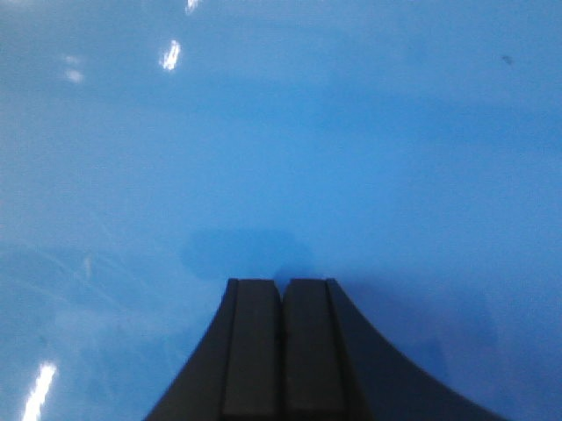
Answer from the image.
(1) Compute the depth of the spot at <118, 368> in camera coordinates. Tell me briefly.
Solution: Estimated at 12.1 centimetres.
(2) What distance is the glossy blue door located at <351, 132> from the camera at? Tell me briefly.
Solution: Close to 14.3 centimetres.
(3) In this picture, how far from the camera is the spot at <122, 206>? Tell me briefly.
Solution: The depth is 13.5 centimetres.
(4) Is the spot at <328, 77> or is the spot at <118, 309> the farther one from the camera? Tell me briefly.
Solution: That's the spot at <328, 77>.
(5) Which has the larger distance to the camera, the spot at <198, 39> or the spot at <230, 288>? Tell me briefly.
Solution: That would be the spot at <198, 39>.
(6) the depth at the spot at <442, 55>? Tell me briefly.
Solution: 14.9 centimetres.
